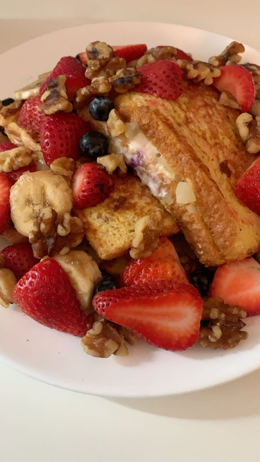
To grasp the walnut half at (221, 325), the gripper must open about 24mm.
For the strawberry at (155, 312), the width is 28mm.
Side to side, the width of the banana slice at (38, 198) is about 29mm.
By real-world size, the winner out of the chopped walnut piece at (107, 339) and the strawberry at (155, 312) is the strawberry.
